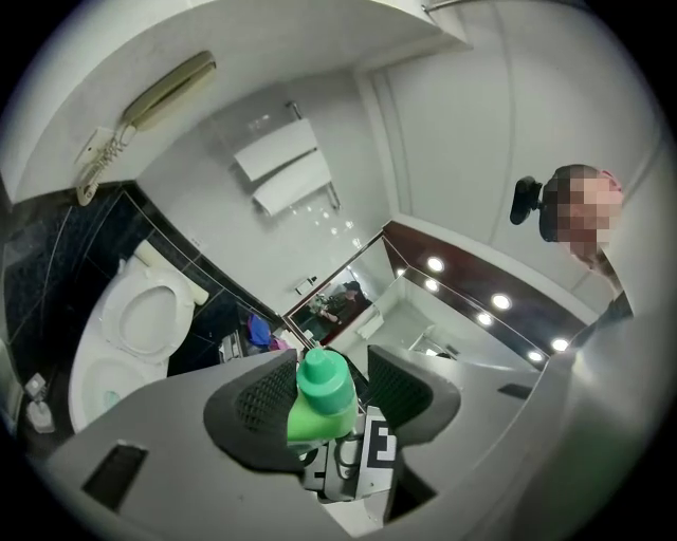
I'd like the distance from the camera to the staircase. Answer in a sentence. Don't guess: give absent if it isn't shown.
absent
Estimate how far the darker green cap at pixel x=323, y=378 lies from the spot at x=412, y=396 in the physical scene. Answer in a sentence. Don't guess: give absent if it isn't shown.
It comes to 49 mm.
